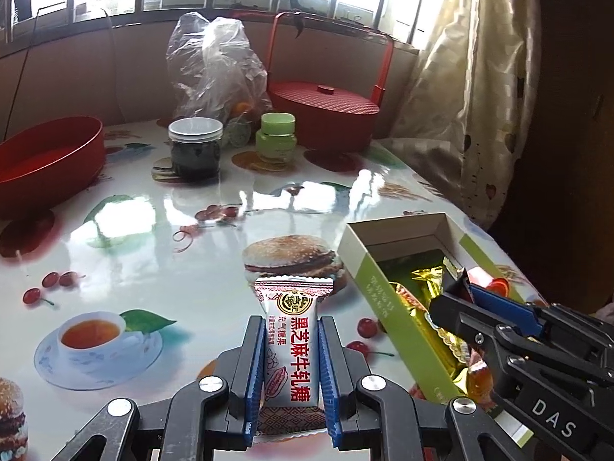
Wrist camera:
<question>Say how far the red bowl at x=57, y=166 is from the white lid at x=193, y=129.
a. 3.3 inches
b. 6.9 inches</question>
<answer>b.</answer>
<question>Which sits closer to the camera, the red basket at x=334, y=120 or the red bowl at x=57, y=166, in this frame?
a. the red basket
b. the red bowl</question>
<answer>b.</answer>
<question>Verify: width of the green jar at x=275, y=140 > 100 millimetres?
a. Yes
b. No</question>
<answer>b.</answer>
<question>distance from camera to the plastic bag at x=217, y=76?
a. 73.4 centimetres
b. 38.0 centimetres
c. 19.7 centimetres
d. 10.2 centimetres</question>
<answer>b.</answer>
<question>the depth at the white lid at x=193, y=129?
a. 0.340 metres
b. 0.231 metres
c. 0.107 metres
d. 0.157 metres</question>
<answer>a.</answer>
